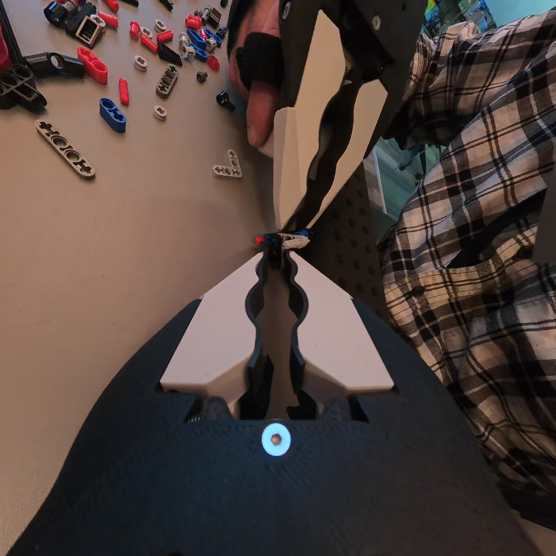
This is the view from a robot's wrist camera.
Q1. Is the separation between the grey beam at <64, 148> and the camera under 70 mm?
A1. No.

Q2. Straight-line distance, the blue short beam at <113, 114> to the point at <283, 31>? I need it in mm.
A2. About 99 mm.

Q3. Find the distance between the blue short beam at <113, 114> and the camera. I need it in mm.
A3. About 128 mm.

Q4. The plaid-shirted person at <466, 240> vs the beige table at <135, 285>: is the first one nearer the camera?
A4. No.

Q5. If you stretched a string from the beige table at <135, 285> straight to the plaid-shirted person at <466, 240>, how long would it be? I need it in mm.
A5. About 282 mm.

